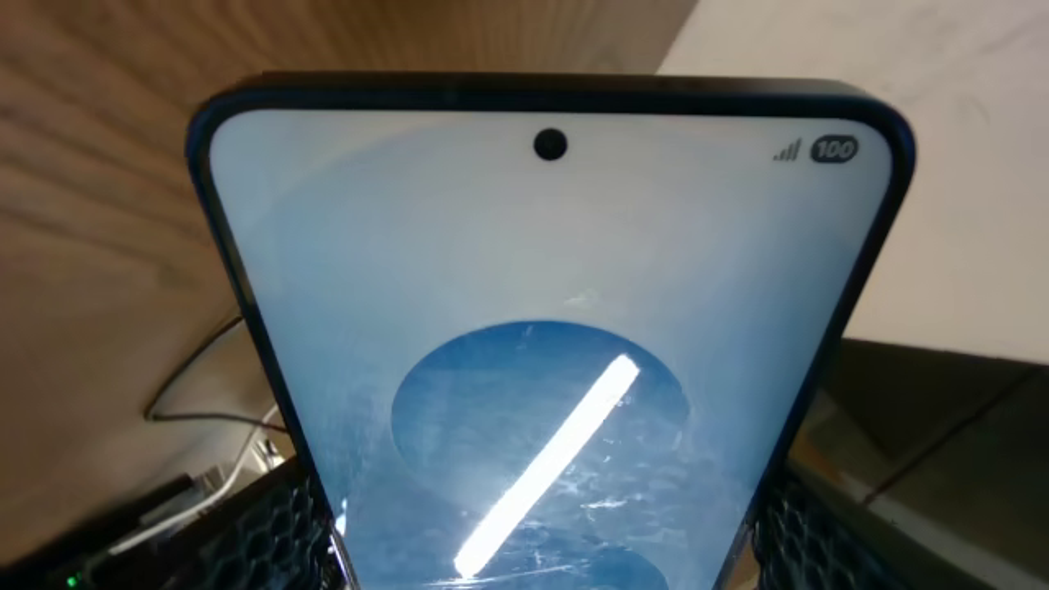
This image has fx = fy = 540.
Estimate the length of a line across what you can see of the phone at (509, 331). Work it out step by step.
Actual span: about 7.5 cm
Edge pixels: (251, 331), (841, 331)
Span in pixels = 841 - 251 = 590 px
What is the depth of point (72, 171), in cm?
12.7
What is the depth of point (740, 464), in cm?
8.0
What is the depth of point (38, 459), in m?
0.276
